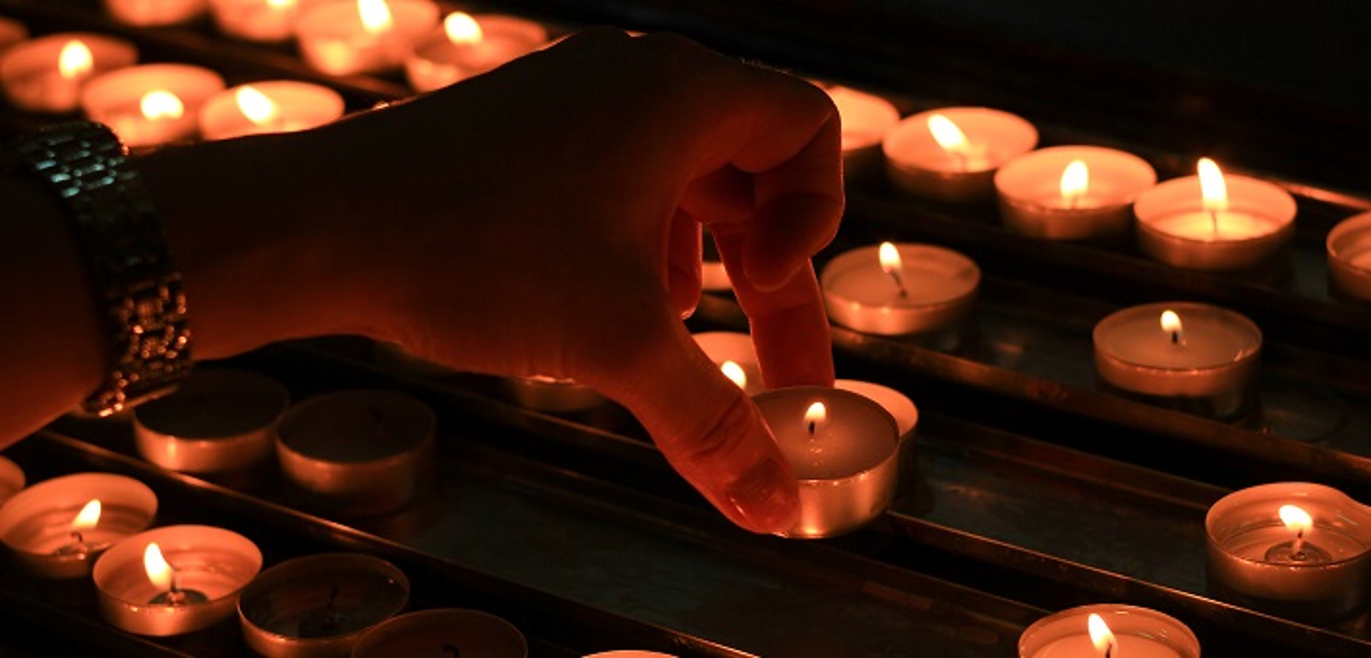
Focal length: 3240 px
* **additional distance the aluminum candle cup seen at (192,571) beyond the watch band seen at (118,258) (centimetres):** 15.5
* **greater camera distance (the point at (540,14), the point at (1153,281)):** point at (540,14)
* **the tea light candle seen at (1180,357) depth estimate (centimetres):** 76.7
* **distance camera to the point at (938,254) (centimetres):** 83.1
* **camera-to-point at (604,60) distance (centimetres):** 64.7
